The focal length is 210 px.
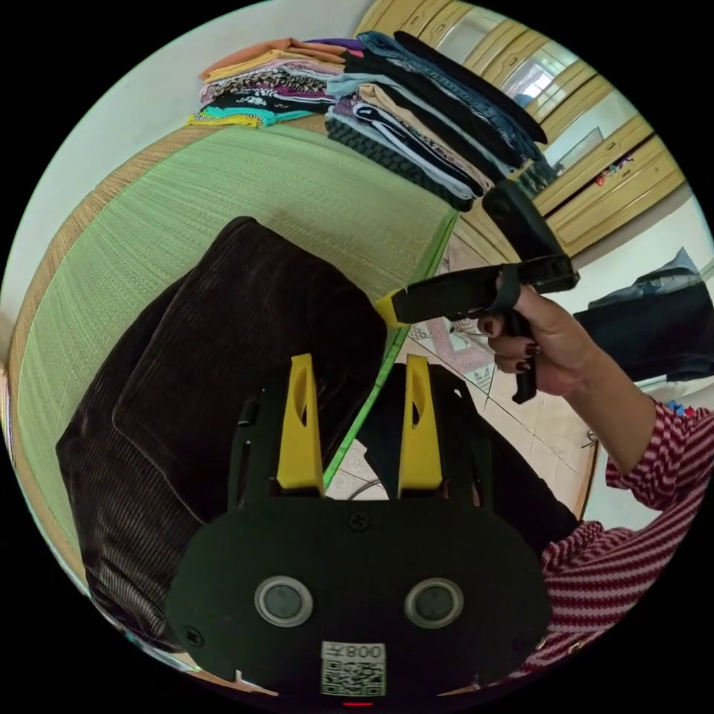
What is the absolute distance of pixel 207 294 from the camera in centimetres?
15.8

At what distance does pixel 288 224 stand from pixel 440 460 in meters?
0.322

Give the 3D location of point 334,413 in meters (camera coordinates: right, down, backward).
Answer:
(-0.021, 0.041, -0.170)

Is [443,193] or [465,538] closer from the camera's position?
[465,538]

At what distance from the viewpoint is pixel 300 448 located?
0.072 meters

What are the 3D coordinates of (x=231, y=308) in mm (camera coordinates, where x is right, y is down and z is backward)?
(-117, -51, -167)

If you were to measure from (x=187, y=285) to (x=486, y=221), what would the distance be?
4.874 ft

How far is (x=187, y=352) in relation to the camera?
15.4cm

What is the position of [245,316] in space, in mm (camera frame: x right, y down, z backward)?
(-103, -43, -171)

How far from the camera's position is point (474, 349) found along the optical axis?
109.2 cm

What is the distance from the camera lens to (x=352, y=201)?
0.293 metres

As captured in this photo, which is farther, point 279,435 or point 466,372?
point 466,372

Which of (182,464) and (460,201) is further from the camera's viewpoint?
(460,201)

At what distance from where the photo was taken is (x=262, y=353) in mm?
175

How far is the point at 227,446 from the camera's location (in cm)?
15.5

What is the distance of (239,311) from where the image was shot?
0.169m

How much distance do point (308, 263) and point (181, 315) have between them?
131 millimetres

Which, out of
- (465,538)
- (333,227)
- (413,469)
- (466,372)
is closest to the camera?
(465,538)

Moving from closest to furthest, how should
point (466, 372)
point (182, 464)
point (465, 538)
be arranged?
1. point (465, 538)
2. point (182, 464)
3. point (466, 372)

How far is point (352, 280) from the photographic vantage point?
256mm

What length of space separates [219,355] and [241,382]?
0.034m

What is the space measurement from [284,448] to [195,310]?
6.72 inches

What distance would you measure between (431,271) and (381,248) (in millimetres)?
84
